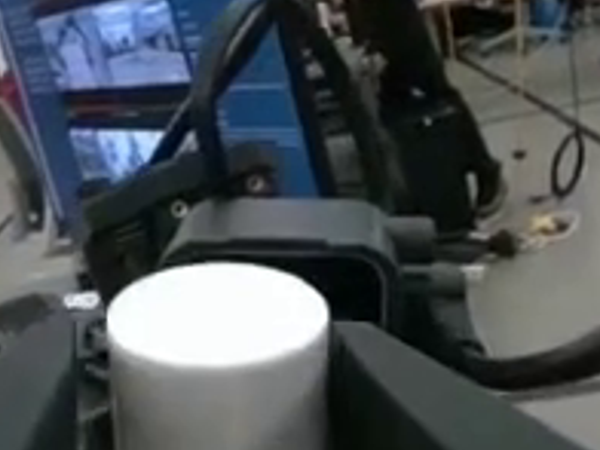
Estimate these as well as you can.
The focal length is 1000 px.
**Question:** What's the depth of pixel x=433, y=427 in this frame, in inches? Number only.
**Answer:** 3.2

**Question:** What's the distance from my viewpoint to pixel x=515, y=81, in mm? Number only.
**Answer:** 6459

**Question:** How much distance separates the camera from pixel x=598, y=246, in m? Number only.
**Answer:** 4.093

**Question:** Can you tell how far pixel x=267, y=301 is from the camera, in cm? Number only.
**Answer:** 10.7

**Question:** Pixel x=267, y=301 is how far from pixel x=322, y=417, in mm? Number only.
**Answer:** 13

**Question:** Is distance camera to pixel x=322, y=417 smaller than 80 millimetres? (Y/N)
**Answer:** N

